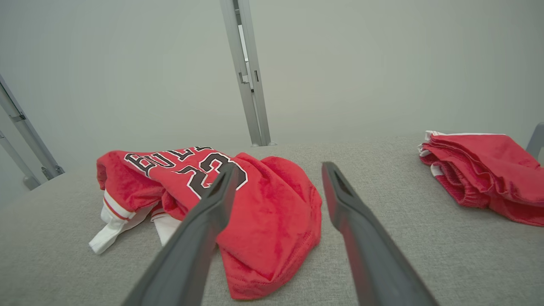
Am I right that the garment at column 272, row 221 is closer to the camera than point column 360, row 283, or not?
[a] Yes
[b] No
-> [b] No
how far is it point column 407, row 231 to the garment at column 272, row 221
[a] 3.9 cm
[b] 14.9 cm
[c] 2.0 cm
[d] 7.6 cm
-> [b] 14.9 cm
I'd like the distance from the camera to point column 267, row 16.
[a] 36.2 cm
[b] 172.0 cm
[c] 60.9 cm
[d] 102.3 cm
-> [c] 60.9 cm
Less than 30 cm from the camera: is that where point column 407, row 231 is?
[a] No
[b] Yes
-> [b] Yes
